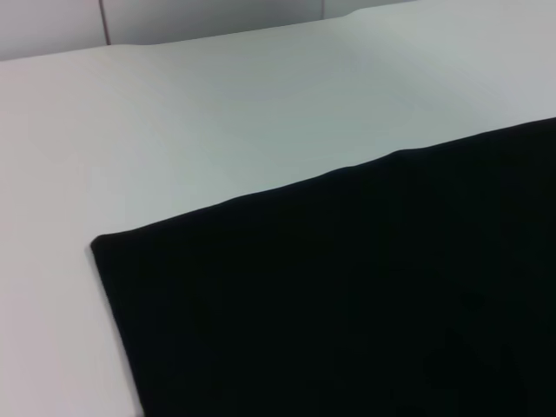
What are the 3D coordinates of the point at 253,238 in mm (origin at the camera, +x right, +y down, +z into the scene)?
(-14, 20, 392)

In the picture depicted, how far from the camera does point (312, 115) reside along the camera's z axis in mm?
552

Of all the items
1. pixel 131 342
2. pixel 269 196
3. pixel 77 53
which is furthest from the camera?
pixel 77 53

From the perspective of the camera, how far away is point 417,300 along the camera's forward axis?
1.135 feet

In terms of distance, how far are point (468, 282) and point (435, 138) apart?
0.645ft

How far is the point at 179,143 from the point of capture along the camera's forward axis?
507mm

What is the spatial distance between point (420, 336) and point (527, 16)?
2.295 feet

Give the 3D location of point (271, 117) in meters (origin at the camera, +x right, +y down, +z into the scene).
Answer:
(-0.001, -0.097, 0.549)

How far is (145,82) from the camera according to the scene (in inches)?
24.22

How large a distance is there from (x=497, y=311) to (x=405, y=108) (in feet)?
0.941

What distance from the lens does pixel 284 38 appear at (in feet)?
2.379

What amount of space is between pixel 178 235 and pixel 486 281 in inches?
8.61

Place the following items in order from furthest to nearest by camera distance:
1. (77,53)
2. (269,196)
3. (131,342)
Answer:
(77,53) → (269,196) → (131,342)

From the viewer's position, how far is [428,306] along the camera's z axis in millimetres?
342

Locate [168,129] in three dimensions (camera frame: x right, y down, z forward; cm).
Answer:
(-10.4, -8.2, 52.9)

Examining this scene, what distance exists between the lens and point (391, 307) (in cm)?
34.1

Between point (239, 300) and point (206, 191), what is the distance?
12.8 cm

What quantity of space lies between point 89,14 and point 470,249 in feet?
1.753

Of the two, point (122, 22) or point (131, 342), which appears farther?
point (122, 22)

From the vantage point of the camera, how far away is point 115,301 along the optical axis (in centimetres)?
34.3

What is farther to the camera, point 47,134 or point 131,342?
point 47,134

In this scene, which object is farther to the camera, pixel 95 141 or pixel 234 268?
pixel 95 141

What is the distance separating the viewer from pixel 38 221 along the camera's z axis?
414mm
